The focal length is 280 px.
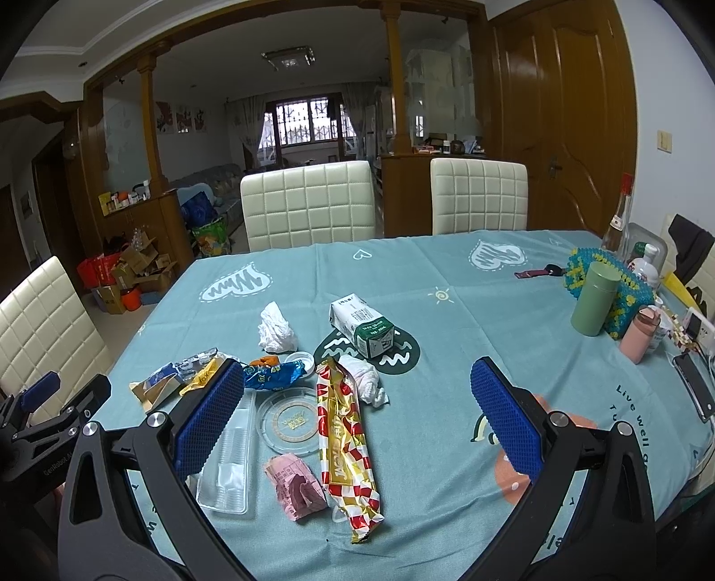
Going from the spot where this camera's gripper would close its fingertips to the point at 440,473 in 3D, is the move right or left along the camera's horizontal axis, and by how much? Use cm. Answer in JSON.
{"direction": "right", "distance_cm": 8.1}

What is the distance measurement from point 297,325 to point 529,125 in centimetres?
192.7

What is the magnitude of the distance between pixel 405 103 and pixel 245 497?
2254mm

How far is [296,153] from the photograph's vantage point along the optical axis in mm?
5028

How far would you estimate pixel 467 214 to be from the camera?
0.846 metres

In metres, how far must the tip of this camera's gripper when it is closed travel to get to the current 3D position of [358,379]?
0.183

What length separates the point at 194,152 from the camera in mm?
3536

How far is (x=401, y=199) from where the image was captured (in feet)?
6.622

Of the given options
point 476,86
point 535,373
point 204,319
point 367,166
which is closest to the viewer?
point 535,373

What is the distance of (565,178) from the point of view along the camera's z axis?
1.167m

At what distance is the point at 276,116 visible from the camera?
15.432 ft

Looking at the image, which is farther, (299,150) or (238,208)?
(299,150)

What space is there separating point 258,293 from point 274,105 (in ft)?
18.727

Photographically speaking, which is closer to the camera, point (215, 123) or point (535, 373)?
point (535, 373)

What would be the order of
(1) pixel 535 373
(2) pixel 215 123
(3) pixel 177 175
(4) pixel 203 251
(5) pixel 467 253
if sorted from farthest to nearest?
(2) pixel 215 123 > (3) pixel 177 175 > (4) pixel 203 251 > (5) pixel 467 253 > (1) pixel 535 373

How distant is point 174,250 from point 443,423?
2496 mm

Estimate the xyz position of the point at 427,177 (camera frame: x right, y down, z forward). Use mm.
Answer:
(542, -839, 1944)

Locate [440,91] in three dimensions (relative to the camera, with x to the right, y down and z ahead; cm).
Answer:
(78.0, -182.4, 201.9)

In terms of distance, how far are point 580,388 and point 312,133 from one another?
5.828m

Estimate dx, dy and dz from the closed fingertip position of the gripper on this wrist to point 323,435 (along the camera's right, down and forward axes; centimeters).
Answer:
(-3.4, 10.9, 11.4)

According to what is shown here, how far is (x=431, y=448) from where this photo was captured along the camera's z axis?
0.794 ft

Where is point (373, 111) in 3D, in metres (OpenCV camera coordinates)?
(0.329, -3.490, 4.703)

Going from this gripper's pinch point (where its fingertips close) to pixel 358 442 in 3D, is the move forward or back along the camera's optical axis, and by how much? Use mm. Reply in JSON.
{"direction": "forward", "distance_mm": 103}

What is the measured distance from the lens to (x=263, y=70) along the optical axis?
10.657ft

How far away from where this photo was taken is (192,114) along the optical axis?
328.0cm

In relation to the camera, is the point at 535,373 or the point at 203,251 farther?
the point at 203,251

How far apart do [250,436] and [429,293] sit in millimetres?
372
